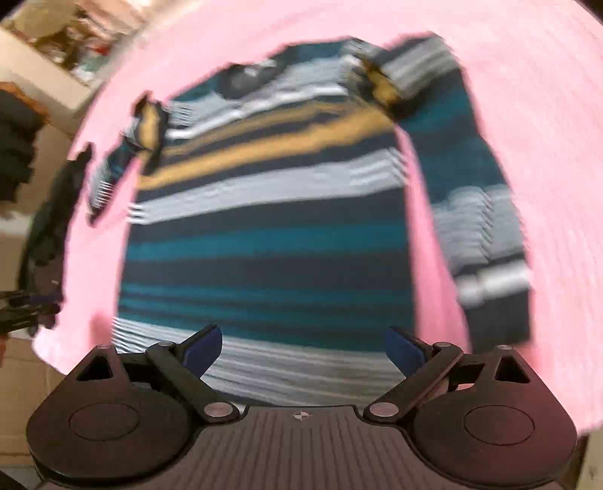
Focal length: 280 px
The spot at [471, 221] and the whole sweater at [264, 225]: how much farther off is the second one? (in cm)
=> 8.3 cm
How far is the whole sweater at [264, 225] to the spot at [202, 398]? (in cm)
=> 23.9 cm
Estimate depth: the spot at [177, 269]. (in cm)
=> 32.3 cm
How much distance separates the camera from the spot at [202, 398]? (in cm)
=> 6.1 cm
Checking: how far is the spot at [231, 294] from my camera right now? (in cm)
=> 28.4 cm
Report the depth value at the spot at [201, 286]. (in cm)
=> 30.2 cm
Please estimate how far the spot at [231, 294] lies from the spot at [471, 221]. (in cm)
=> 23.8 cm
